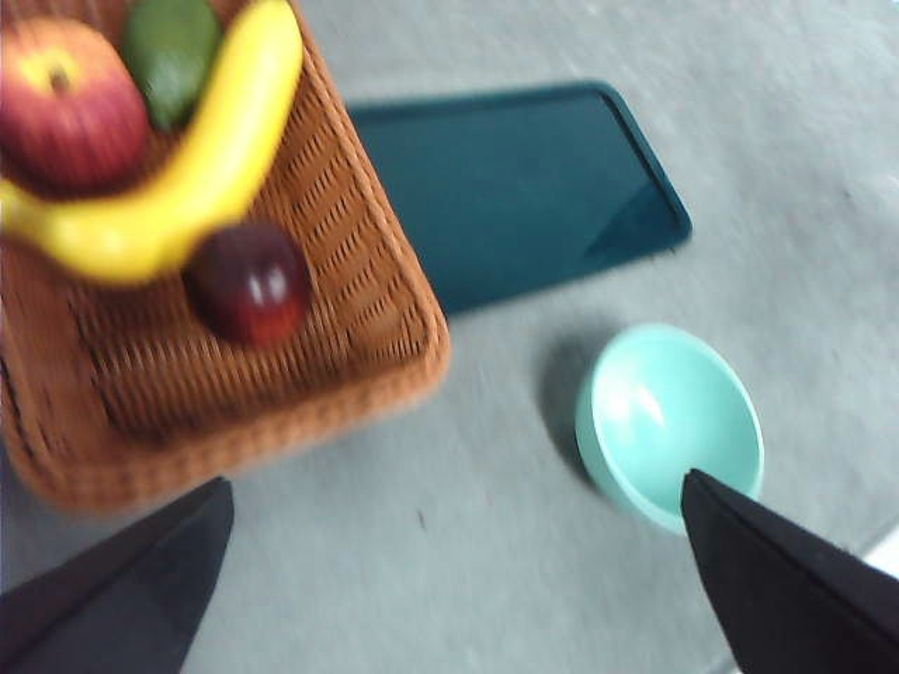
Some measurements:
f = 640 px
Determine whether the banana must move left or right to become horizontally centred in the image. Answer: Right.
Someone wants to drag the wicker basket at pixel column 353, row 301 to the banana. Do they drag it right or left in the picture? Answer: Left.
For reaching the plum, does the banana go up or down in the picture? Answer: Down.
